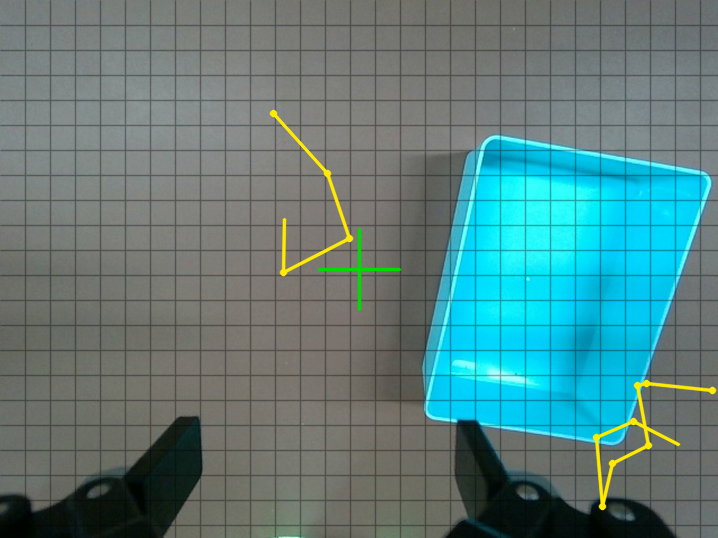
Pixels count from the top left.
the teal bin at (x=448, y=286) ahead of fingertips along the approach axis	30.4 cm
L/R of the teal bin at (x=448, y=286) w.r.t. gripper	right
